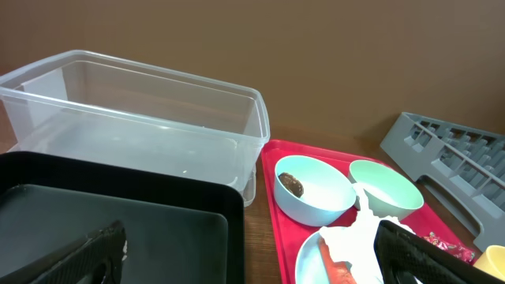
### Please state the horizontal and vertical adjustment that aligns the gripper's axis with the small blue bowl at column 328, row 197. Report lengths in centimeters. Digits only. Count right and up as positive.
11.8, -18.0

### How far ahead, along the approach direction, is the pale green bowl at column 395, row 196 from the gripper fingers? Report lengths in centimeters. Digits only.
28.7

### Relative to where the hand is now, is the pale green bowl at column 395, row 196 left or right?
right

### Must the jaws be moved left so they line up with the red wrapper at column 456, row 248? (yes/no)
no

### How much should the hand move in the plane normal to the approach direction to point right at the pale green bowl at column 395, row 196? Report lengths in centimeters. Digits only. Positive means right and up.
24.9, -20.8

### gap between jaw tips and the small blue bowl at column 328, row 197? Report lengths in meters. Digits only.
0.329

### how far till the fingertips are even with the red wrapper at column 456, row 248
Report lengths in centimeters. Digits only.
19.7

